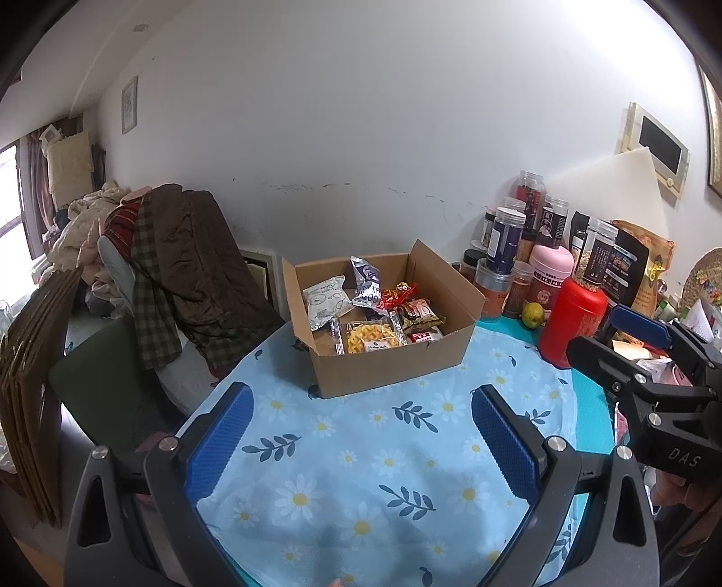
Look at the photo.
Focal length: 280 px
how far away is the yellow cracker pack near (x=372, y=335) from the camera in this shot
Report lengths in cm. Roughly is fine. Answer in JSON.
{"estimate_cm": 41}

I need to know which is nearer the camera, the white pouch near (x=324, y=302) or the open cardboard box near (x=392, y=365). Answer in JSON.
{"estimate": "open cardboard box"}

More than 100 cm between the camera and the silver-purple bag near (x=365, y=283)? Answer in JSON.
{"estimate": false}

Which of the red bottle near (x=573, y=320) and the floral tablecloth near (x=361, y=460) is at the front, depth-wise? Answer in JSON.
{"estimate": "floral tablecloth"}

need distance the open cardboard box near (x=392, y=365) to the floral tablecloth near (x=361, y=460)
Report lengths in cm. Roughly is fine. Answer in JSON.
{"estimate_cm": 13}

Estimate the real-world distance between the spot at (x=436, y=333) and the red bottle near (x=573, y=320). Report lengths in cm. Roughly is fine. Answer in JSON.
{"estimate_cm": 25}

